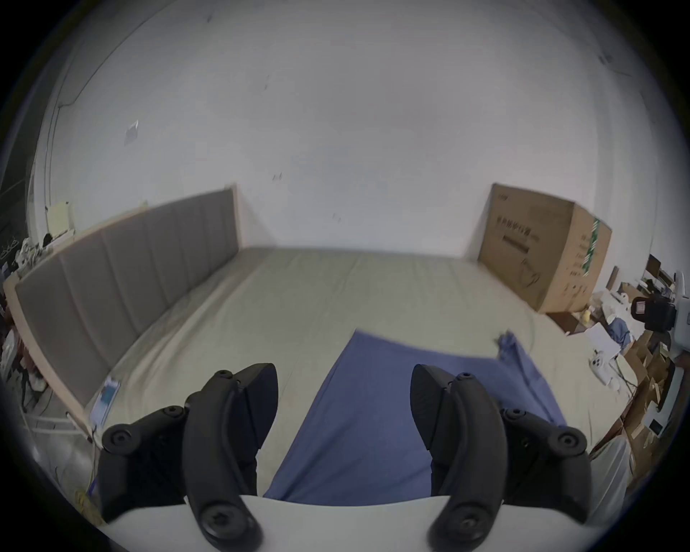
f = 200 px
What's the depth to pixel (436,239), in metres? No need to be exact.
1.13 m

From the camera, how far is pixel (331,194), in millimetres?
1032 mm

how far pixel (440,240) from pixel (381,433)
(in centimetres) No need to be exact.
110 cm

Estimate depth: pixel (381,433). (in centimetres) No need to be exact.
29 cm

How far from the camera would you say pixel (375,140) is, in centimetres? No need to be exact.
89 cm

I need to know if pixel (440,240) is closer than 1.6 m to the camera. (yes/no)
yes

